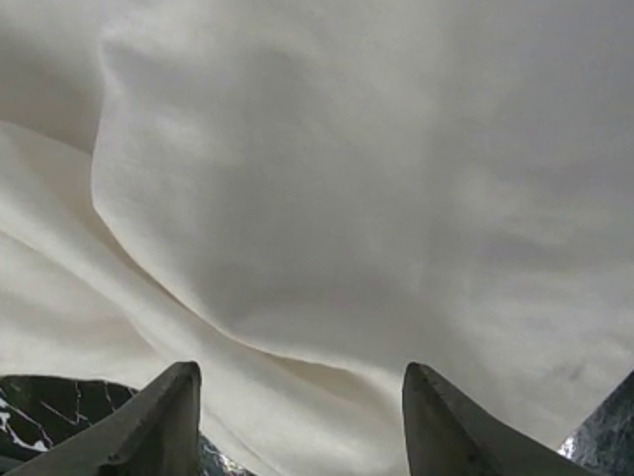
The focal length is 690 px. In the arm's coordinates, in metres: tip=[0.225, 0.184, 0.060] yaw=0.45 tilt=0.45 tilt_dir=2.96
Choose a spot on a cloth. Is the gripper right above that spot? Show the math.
Cloth: pixel (306, 129)
Spot straight below the gripper: (328, 328)
Offset right in the picture ~ -0.017 m
Offset up in the picture ~ 0.037 m
Picture right, in the arm's axes = (cos(yaw), sin(yaw)) = (cos(0.45), sin(0.45)) = (0.900, 0.435)
Picture up, in the arm's axes = (-sin(yaw), cos(yaw)) = (-0.435, 0.900)
Move = offset right * picture right + offset up * picture up = -0.017 * (0.900, 0.435) + 0.037 * (-0.435, 0.900) = (-0.031, 0.026) m
New position = tip + move = (0.225, 0.184) + (-0.031, 0.026) = (0.194, 0.210) m
Distance to move = sqrt((-0.031)**2 + 0.026**2) = 0.040 m
Lined up (within 0.02 m)? 0.040 >= 0.02, so no
